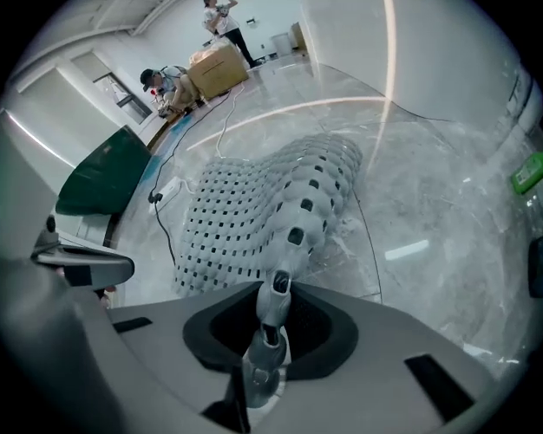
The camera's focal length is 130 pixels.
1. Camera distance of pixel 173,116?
About 1497 millimeters from the camera.
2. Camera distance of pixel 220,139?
About 528 millimeters from the camera.
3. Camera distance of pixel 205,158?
About 508 millimeters from the camera.
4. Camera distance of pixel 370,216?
About 209 millimeters from the camera.
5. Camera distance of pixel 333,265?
About 205 millimeters from the camera.
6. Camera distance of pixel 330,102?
About 379 millimeters from the camera.
